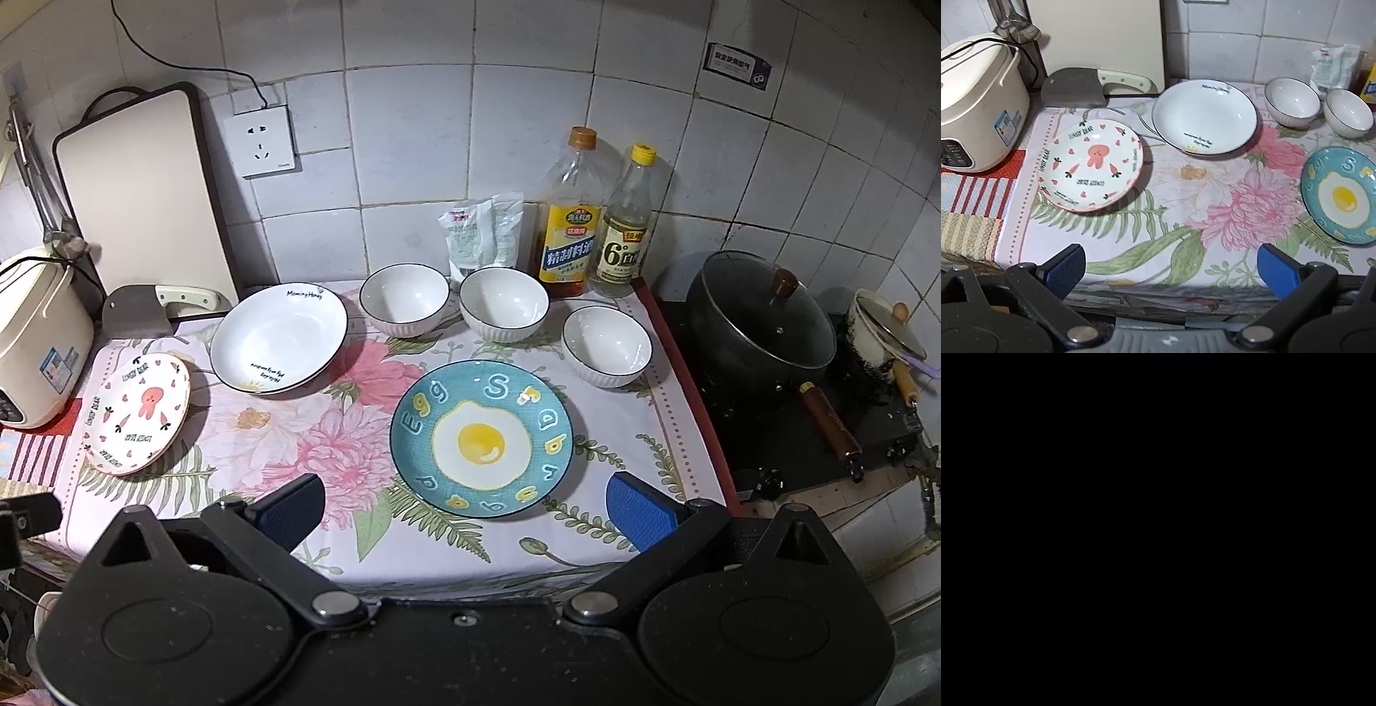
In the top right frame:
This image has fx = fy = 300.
What is the distance between the camera and the cleaver at (x=1085, y=85)? Roughly is fine. Reply in plain English. Maybe 61 cm.
Length of the straight line joining the pink rabbit plate at (x=1091, y=165) and the cutting board at (x=1091, y=4)? Roughly is fine. Reply in plain English. Approximately 31 cm.
distance camera the cutting board at (x=1091, y=4)
Roughly is fine. Reply in plain English. Estimated at 48 cm.
In the actual world, the cleaver at (x=1085, y=85) is how far from the large white plate at (x=1205, y=121)? Roughly is fine. Reply in plain English. 26 cm
How far is the desk at (x=1205, y=187) away from the rice cooker at (x=965, y=104)? Roughly is fine. Reply in plain English. Just about 45 cm.
From the camera, how far is the large white plate at (x=1205, y=121)? Roughly is fine. Reply in plain English. 59 cm, roughly.
depth of the pink rabbit plate at (x=1091, y=165) relative to the rice cooker at (x=965, y=104), how much more
Roughly is fine. Reply in plain English. The gap is 13 cm.
Roughly how far is the spot at pixel (x=1161, y=263) from the spot at pixel (x=1097, y=202) in the actual scene? Roughly is fine. Reply in plain English. Estimated: 16 cm.
